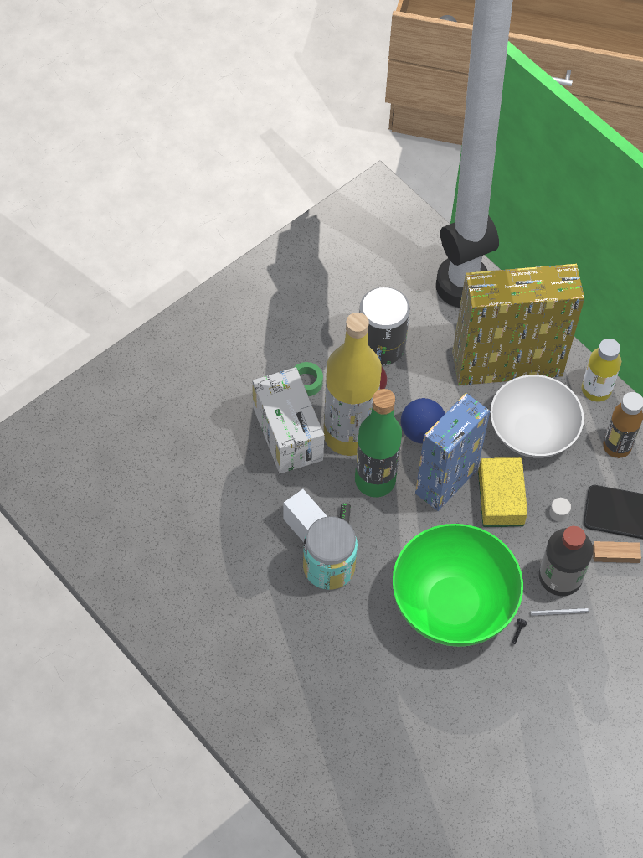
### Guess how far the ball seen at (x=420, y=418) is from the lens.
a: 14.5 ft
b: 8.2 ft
b: 8.2 ft

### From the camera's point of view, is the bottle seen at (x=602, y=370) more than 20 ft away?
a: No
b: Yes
a: No

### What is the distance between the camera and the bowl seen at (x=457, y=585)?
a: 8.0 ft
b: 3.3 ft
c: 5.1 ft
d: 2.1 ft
a: 8.0 ft

